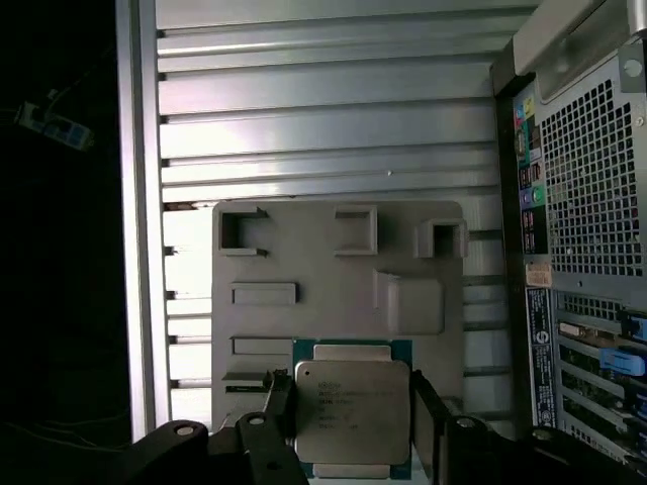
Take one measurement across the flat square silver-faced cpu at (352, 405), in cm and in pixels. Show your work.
True size ≈ 3.8 cm
Endpoints: (352, 361), (352, 464)
Apparent size = 464 - 361 = 103 px
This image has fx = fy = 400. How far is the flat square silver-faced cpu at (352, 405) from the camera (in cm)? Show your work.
Distance = focal length · true size / apparent size = 400 · 3.8 / 103 = 14.8 cm
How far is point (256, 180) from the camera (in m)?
0.36
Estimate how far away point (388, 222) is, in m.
0.34
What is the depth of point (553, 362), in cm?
32.7
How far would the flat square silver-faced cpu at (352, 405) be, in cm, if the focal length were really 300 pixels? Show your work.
Distance = focal length · true size / apparent size = 300 · 3.8 / 103 = 11.1 cm
